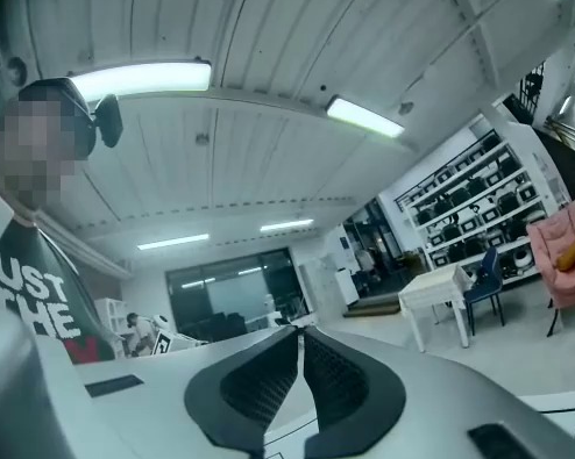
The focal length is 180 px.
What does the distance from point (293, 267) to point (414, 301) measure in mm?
4068

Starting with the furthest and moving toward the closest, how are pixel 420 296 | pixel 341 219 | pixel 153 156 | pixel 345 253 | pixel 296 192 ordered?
pixel 345 253 → pixel 341 219 → pixel 296 192 → pixel 153 156 → pixel 420 296

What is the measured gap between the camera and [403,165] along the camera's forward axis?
130.47 inches

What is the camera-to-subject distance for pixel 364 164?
3045 mm

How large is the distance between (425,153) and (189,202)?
458.1 cm

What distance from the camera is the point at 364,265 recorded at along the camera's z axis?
616.7 centimetres

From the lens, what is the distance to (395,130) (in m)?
1.814

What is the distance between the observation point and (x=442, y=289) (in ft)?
4.156

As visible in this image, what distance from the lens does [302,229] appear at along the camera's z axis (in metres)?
5.385

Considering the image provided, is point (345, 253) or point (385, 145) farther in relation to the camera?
point (345, 253)

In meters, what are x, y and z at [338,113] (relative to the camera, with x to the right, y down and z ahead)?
(0.453, -1.106, 1.459)

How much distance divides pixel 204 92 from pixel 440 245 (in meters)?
3.580

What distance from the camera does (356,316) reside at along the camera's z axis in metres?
4.119

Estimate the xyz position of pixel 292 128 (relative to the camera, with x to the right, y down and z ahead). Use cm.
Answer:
(4.5, -121.6, 196.7)

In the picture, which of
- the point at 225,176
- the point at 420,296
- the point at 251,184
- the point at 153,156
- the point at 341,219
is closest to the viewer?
the point at 420,296

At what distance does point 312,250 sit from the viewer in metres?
5.639

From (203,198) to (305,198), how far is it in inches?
78.72

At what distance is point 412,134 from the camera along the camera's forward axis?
242.1cm

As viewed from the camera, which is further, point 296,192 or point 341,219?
point 341,219

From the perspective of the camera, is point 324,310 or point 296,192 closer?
point 296,192

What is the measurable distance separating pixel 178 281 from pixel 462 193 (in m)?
6.295

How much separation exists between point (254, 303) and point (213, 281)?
49.65 inches

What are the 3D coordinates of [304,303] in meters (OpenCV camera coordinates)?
(0.486, 2.256, 5.035)
